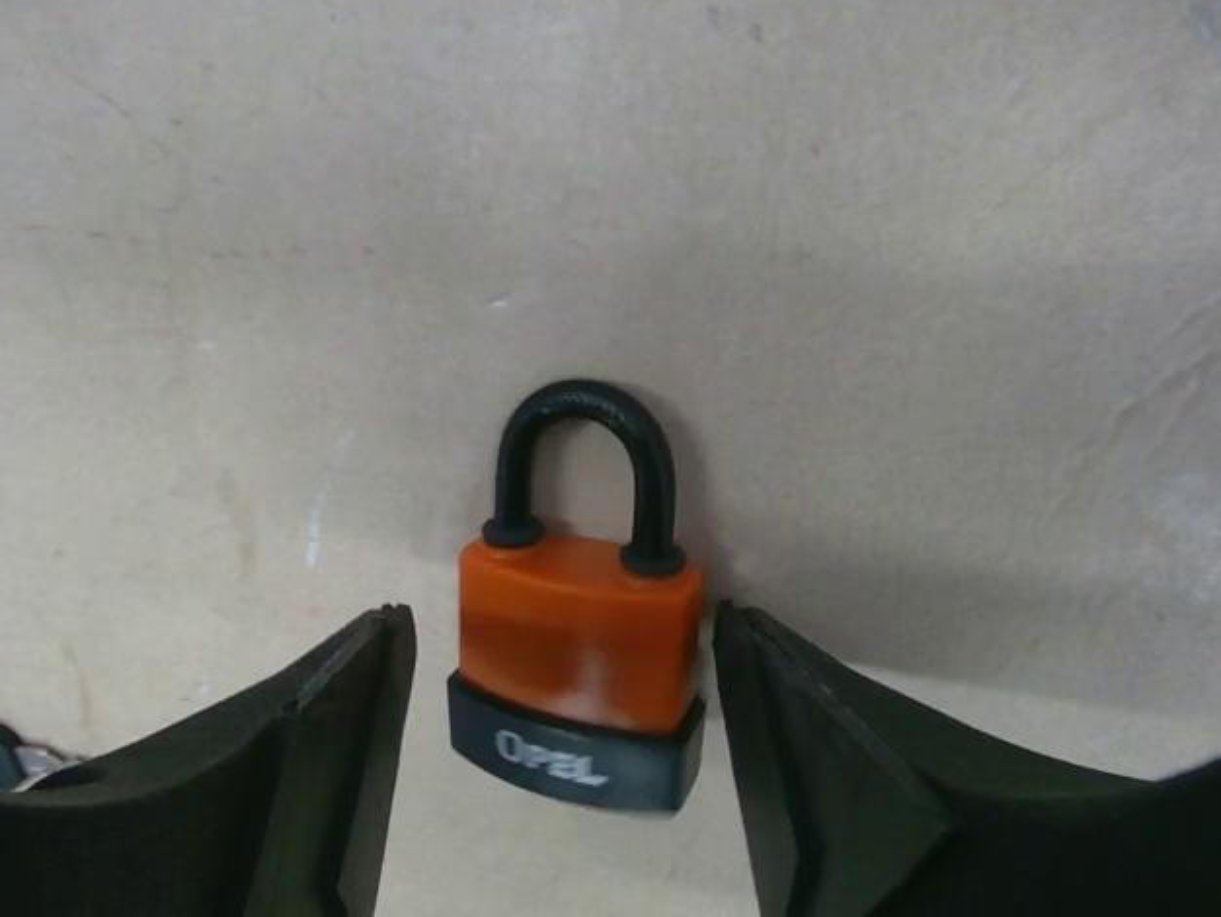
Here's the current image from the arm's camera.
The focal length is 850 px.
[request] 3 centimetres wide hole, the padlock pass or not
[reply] no
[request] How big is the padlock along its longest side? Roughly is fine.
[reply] 7 centimetres
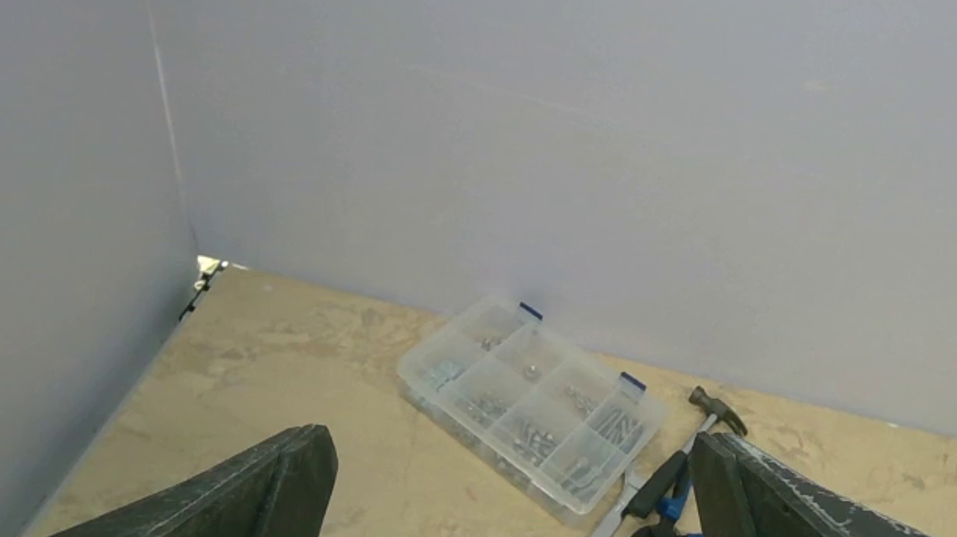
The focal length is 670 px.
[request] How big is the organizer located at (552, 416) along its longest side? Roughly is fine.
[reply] 20 centimetres
